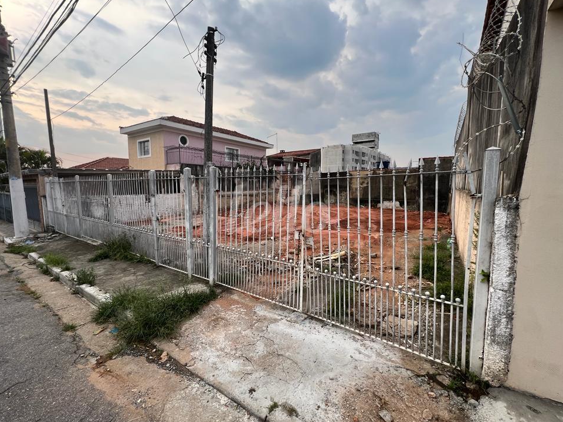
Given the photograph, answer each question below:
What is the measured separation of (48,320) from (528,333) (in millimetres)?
5281

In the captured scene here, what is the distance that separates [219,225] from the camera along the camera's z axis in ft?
14.2

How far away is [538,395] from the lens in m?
2.05

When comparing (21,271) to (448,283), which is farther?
(21,271)

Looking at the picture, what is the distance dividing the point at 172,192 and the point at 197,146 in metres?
14.5

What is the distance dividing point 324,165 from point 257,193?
14.2 meters

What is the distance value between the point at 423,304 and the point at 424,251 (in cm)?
266

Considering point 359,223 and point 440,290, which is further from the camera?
point 440,290

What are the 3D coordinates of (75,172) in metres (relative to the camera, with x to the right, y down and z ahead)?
(-9.13, -1.71, 11.35)

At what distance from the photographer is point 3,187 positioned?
13075mm

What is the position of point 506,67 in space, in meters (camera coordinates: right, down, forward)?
(2.01, -1.29, 2.33)

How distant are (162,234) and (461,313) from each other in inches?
198

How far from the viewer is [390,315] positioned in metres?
3.32

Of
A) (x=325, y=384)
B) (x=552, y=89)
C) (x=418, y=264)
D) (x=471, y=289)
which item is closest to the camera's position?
(x=552, y=89)

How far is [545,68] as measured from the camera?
1799mm

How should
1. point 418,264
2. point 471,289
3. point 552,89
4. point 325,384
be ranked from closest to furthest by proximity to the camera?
point 552,89 < point 325,384 < point 471,289 < point 418,264

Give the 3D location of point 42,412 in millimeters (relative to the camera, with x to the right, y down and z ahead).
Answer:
(-1905, 1607, 2058)

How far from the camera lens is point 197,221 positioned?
473 centimetres

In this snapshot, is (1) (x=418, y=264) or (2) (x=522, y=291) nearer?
(2) (x=522, y=291)

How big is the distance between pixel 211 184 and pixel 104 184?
4.08 m

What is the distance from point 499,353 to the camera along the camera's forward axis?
2115mm

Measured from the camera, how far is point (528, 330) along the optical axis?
2009 mm

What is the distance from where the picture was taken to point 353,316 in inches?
128
